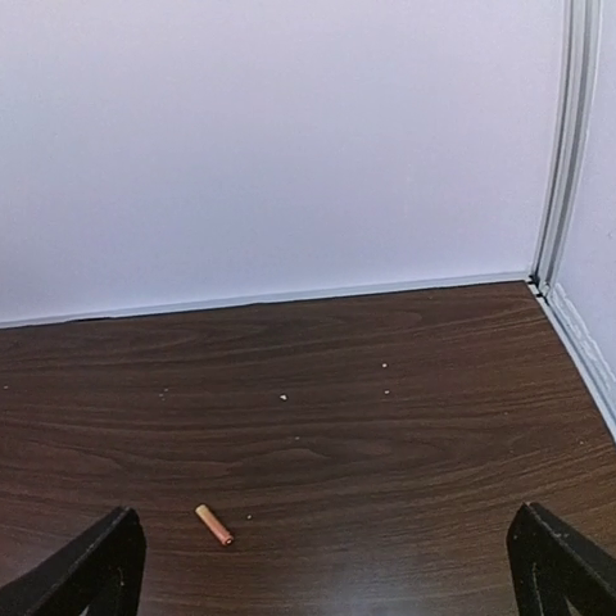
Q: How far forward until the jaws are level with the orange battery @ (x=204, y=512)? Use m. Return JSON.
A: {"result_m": 0.174}
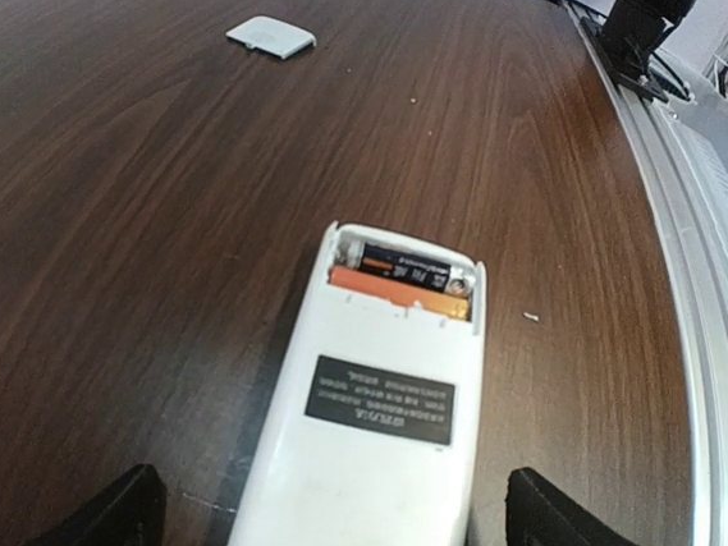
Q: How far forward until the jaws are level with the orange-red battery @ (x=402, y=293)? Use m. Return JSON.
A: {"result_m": 0.047}
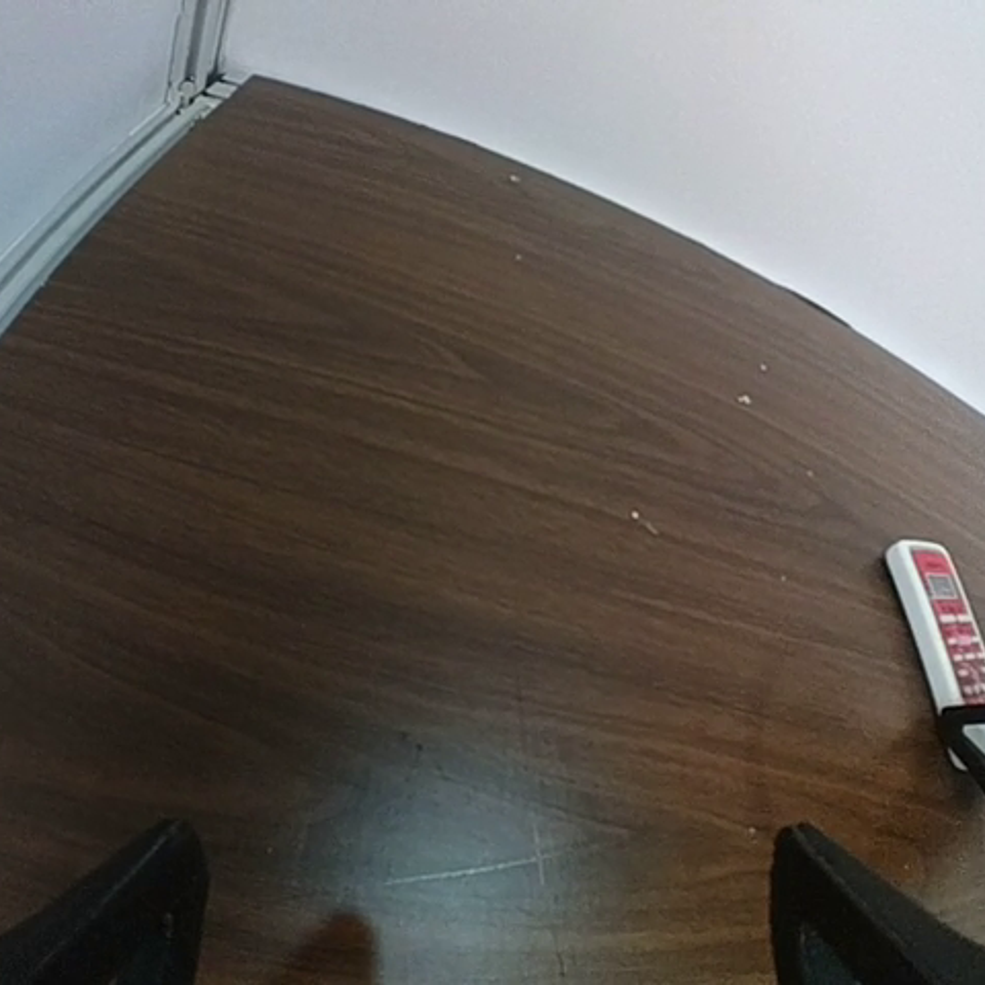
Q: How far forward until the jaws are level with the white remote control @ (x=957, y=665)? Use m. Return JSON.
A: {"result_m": 0.180}
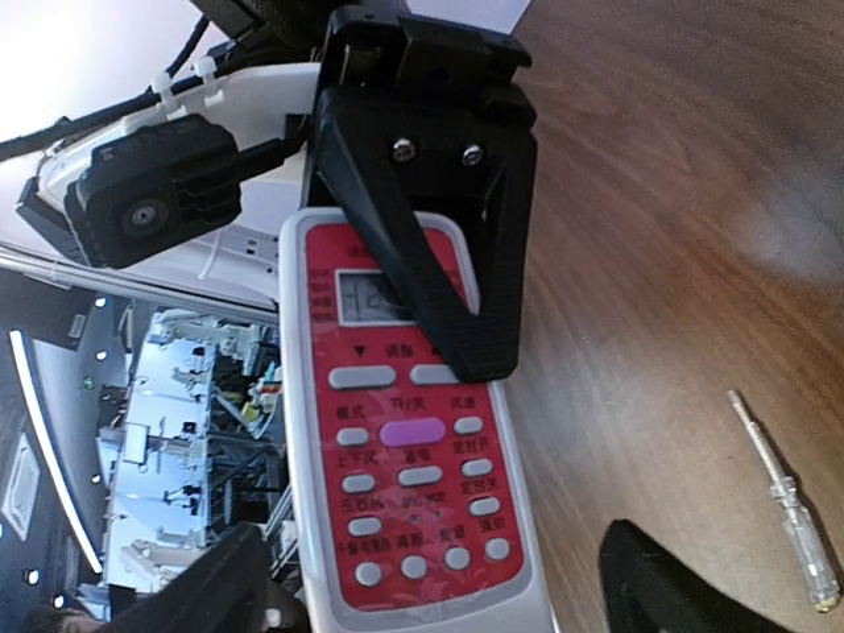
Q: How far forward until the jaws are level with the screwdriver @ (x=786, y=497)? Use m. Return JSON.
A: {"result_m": 0.048}
